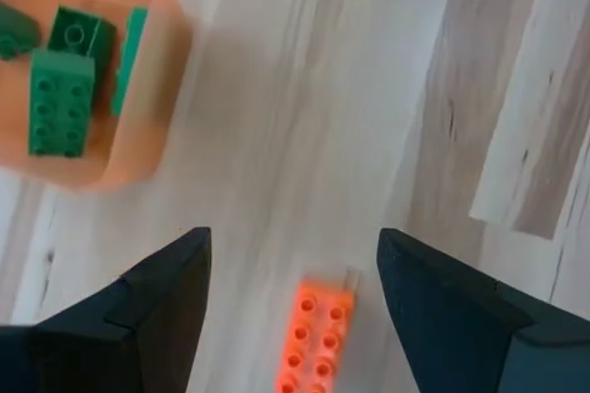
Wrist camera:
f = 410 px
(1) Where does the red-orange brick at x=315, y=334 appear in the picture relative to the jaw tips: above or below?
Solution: below
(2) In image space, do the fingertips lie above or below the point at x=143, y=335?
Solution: above
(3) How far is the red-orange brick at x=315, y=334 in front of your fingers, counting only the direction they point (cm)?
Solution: 8.6 centimeters
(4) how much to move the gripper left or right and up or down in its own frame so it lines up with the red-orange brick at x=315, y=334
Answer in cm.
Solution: right by 1.7 centimeters / down by 10.3 centimeters
